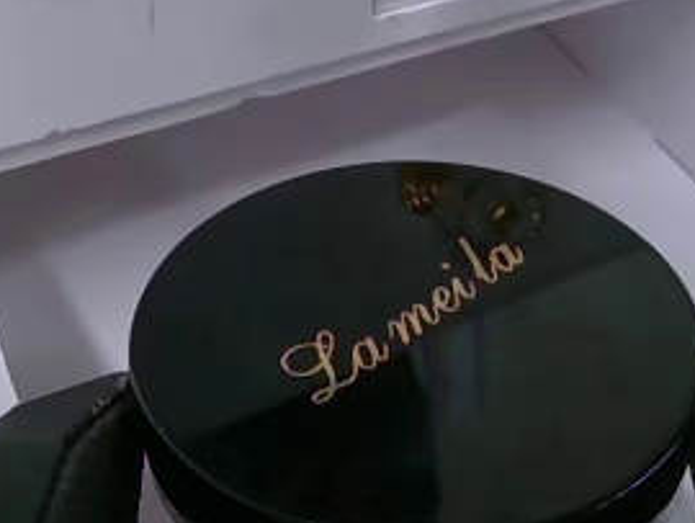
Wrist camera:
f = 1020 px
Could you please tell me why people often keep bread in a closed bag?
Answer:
A closed bag helps keep the bread from drying out.
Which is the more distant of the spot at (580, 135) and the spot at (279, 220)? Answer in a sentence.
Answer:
From the camera's viewpoint, the farther of the spot at (580, 135) and the spot at (279, 220) is the spot at (580, 135).
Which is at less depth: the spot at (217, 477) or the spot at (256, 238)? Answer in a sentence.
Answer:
Comparing the spot at (217, 477) and the spot at (256, 238), the smaller distance from the camera belongs to the spot at (217, 477).
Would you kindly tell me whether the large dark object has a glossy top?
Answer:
Yes, it's glossy.
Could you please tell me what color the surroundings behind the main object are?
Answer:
Mostly white or pale lavender-gray.
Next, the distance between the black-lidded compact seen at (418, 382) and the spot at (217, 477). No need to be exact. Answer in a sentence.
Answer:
The 3D distance between the black-lidded compact seen at (418, 382) and the spot at (217, 477) comes to 19 mm.
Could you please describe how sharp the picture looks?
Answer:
The picture is a little soft and grainy, though the main shapes are still clear.
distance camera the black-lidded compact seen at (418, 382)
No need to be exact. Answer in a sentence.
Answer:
The black-lidded compact seen at (418, 382) sits 87 mm from the camera.
